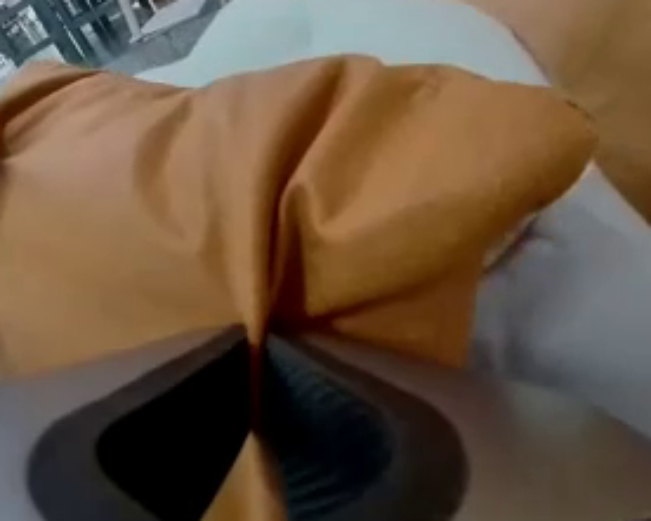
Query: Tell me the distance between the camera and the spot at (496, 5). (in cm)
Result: Around 39.6 cm.
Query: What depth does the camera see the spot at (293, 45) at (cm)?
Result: About 30.4 cm from the camera.
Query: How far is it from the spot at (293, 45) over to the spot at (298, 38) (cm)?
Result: The distance is about 0.9 cm.
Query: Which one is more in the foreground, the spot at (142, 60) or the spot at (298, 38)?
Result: The spot at (298, 38) is closest.
